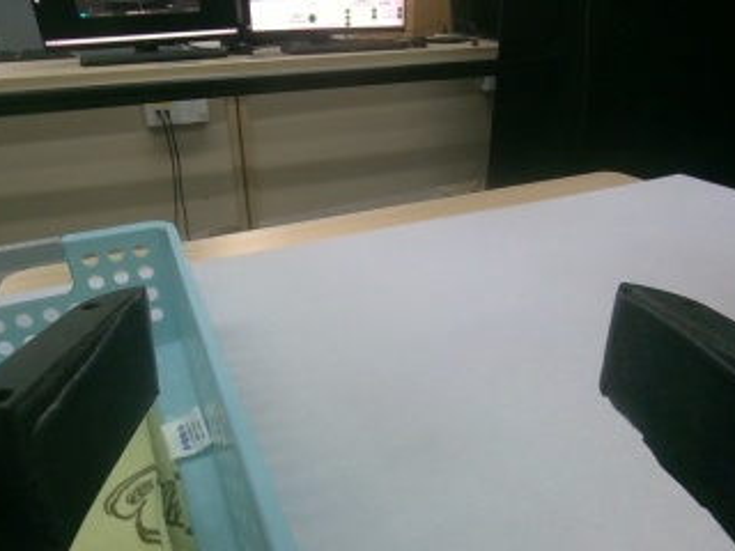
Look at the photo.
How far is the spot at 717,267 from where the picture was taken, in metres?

0.441m

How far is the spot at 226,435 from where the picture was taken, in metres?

0.175m

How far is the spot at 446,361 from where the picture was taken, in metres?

0.320m

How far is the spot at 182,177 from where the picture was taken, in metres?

1.384m

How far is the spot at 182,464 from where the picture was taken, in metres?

0.237m

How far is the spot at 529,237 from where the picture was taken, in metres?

0.493m

